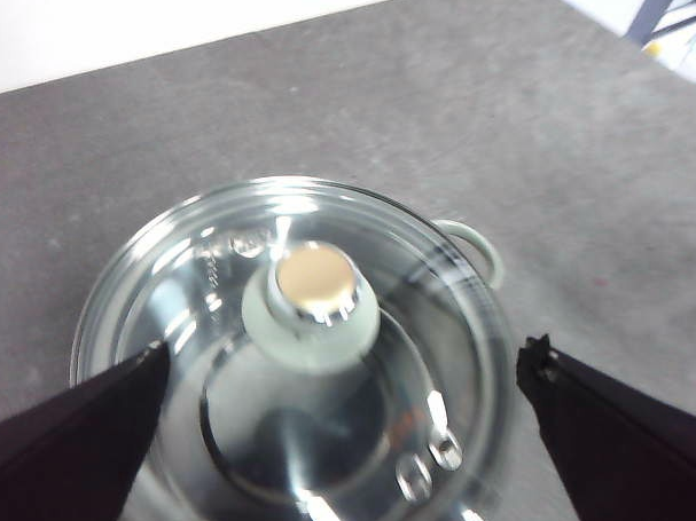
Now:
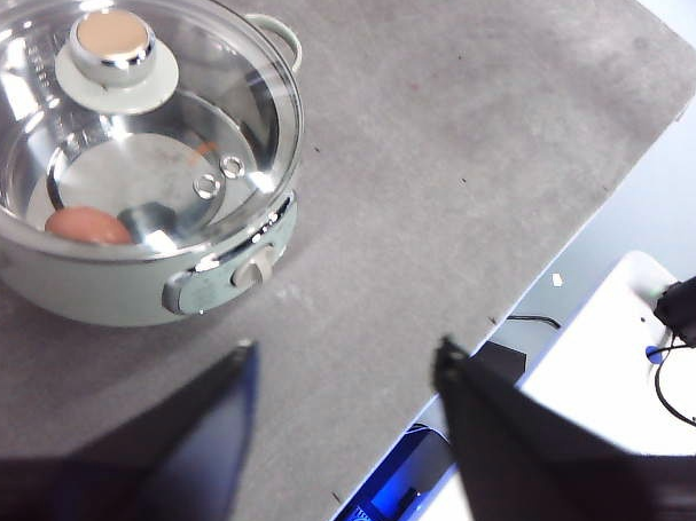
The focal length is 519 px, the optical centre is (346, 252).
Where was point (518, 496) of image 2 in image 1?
on the gripper
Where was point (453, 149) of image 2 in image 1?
[659, 366]
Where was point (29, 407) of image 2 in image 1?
out of view
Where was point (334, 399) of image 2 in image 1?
out of view
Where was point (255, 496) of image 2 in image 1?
out of view
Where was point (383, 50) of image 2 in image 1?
[559, 239]
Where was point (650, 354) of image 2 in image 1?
out of view
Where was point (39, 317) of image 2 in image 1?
out of view
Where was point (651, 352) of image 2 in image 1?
out of view
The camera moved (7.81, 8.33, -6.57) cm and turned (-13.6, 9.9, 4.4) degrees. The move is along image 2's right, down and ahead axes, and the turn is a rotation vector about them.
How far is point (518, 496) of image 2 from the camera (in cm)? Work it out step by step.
Same point in image 1: it moves with the camera, so can't triangulate
Depth ≈ 8.7 cm
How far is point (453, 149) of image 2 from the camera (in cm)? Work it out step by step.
Same point in image 1: (659, 366)
Lens distortion: small
Without the rotation = (659, 366) rotated by (13.6, -9.9, -4.4) degrees = (545, 218)
Shift in x = 545 − 453 = 92 px
Pixels from centre = 545 − 346 = 199 px
Depth = (focal length × move right − pixels from centre × move ahead) ÷ shift = (519 × 7.81 − 199 × (-6.57)) ÷ 92 = (4053.39 − (-1307.43)) ÷ 92 = 5360.82 ÷ 92 = 58.3 cm
